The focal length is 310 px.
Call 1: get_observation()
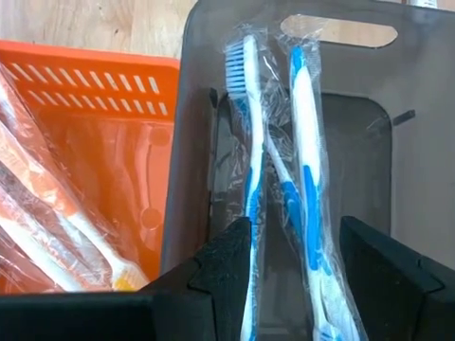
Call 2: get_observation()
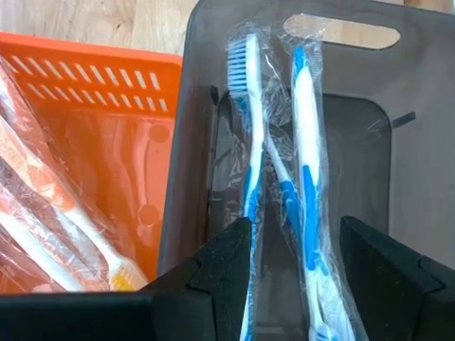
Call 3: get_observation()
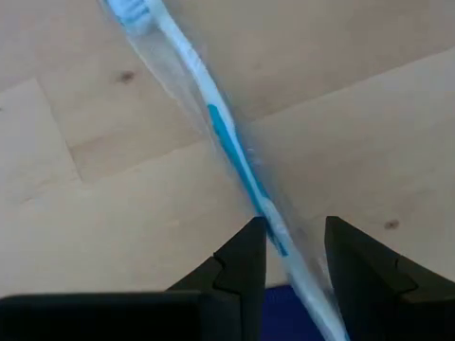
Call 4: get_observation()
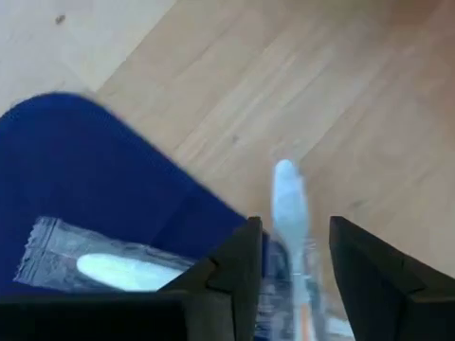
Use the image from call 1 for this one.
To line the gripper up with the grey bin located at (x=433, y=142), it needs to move 9 cm to the right.
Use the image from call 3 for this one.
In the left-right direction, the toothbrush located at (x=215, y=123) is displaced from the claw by 3 cm to the left.
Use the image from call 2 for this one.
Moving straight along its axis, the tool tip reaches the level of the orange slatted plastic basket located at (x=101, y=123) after 9 cm.
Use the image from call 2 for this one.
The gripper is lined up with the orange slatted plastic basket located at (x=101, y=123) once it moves 11 cm to the left and 2 cm up.
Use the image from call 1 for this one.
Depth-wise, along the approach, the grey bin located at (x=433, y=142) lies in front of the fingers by 7 cm.
